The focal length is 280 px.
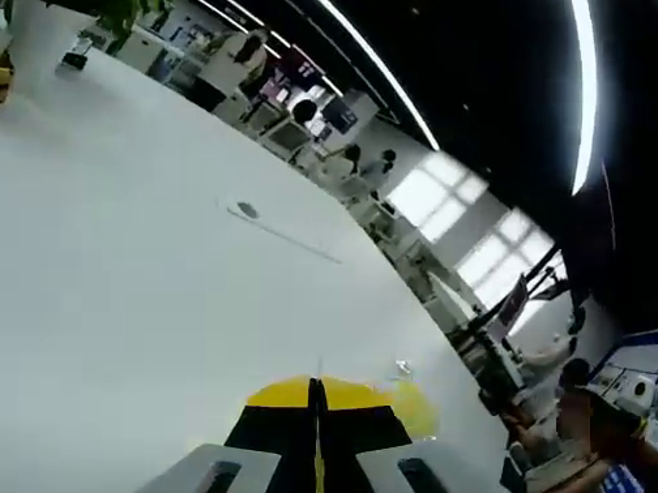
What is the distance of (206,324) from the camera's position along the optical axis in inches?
7.85

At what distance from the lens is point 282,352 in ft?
0.789

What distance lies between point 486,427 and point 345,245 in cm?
58.9

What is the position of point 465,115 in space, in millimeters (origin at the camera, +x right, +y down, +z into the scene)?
(2150, -2039, 3592)

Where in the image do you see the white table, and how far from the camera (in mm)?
(89, 301), 125 mm

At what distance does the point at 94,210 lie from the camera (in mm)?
175

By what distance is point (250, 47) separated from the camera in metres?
1.872

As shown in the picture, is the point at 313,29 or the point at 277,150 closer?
the point at 277,150

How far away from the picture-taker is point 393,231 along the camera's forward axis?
196.14 inches

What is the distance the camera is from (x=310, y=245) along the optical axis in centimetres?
51.9

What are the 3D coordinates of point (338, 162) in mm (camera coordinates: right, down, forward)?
(116, -951, 3031)

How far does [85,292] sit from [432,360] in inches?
23.87

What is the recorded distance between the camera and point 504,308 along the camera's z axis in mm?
808

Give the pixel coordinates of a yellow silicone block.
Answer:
(396,403)

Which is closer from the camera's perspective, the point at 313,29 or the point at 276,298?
the point at 276,298

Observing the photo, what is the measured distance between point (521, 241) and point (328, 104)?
12.893ft

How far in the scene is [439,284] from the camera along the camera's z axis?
7.030ft

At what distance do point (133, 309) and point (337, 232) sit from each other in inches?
24.91

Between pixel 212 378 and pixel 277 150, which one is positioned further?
pixel 277 150
